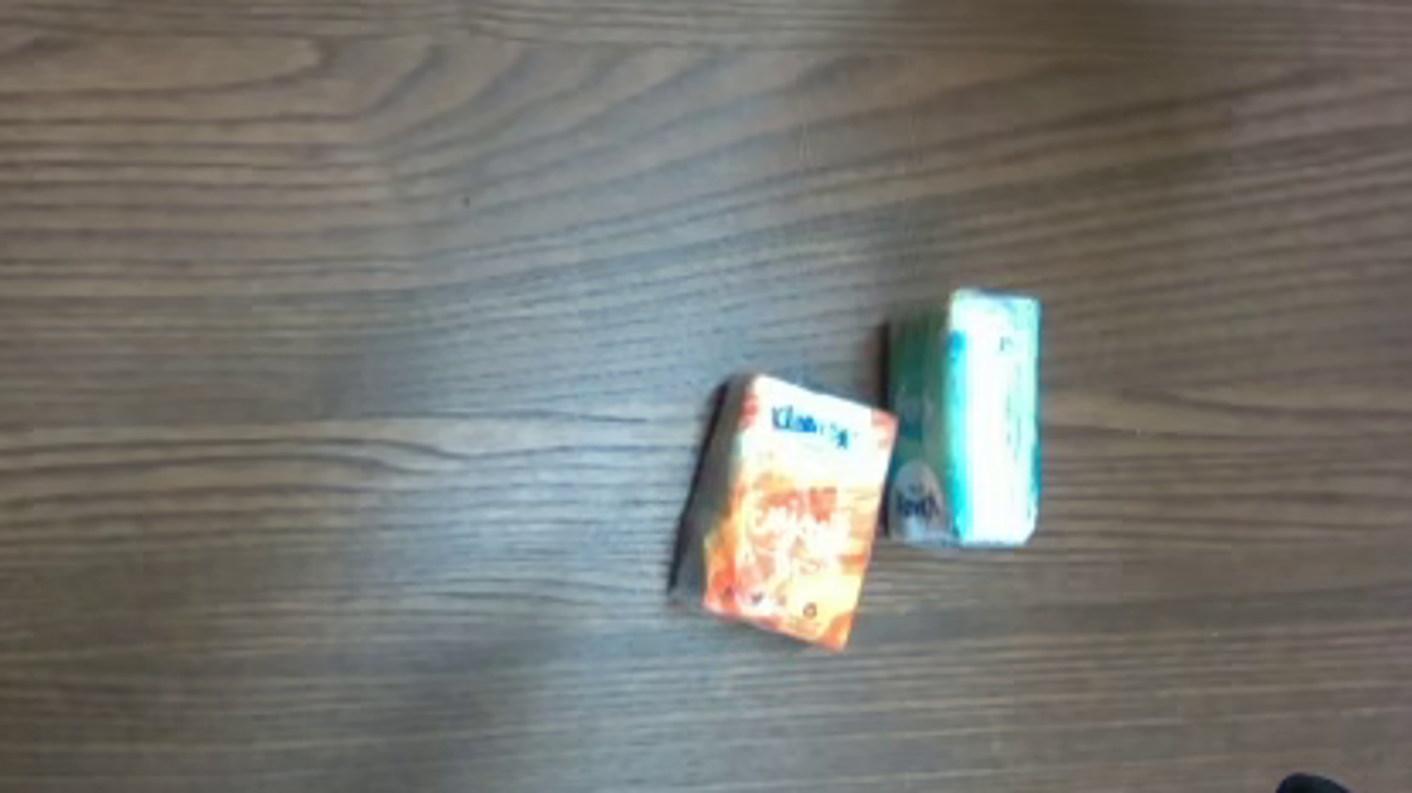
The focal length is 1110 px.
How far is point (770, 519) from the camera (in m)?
0.33
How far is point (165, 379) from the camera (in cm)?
33.8
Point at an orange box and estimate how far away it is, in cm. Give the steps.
Pixel: (794, 471)
Edges: (752, 625), (821, 397)
Apparent span = √((821 − 752)² + (625 − 397)²) = 238 px
Physical span ≈ 7.3 cm
Depth = focal length × physical span ÷ apparent span = 1110 × 7.3 ÷ 238 = 34.0 cm
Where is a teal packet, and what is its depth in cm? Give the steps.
Pixel: (967, 348)
Edges: (961, 542), (966, 290)
Apparent span = √((966 − 961)² + (542 − 290)²) = 252 px
Physical span ≈ 7.4 cm
Depth = focal length × physical span ÷ apparent span = 1110 × 7.4 ÷ 252 = 32.6 cm
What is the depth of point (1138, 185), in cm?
39.1
